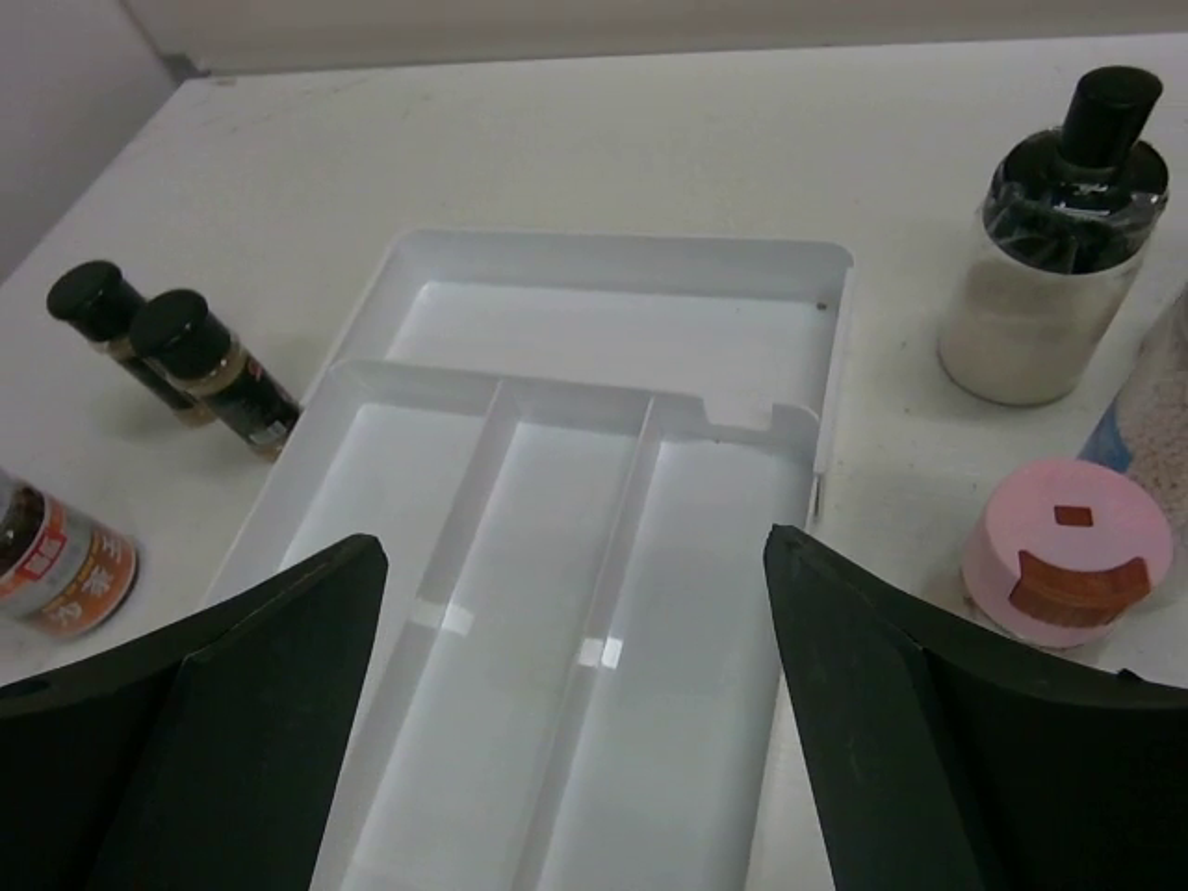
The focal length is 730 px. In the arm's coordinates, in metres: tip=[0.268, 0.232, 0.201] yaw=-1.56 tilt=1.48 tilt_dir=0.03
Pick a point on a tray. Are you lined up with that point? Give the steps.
Tray: at (563, 724)
Going straight down, the gripper lands at: (690, 748)
Offset right in the image ≈ -0.052 m
Offset up in the image ≈ 0.011 m
Image right, in the arm's axes = (cos(yaw), sin(yaw)) = (cos(-1.56), sin(-1.56)) = (0.011, -1.000)
Image up, in the arm's axes = (-sin(yaw), cos(yaw)) = (1.000, 0.011)
Move = offset right × image right + offset up × image up = -0.052 × (0.011, -1.000) + 0.011 × (1.000, 0.011) = (0.010, 0.052) m
Target = tip + move = (0.268, 0.232) + (0.010, 0.052) = (0.278, 0.284) m
Length of the move = √(0.010² + 0.052²) = 0.053 m
Lined up (within 0.02 m)? 0.053 ≥ 0.02, so no
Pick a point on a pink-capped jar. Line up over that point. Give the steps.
Pink-capped jar: at (1070, 542)
Going straight down, the gripper lands at: (690, 748)
Offset right in the image ≈ 0.122 m
Offset up in the image ≈ 0.024 m
Image right, in the arm's axes = (cos(yaw), sin(yaw)) = (cos(-1.56), sin(-1.56)) = (0.011, -1.000)
Image up, in the arm's axes = (-sin(yaw), cos(yaw)) = (1.000, 0.011)
Move = offset right × image right + offset up × image up = 0.122 × (0.011, -1.000) + 0.024 × (1.000, 0.011) = (0.025, -0.122) m
Target = tip + move = (0.268, 0.232) + (0.025, -0.122) = (0.293, 0.110) m
Length of the move = √(0.025² + (-0.122)²) = 0.125 m
Lined up already (within 0.02 m)? 0.125 ≥ 0.02, so no
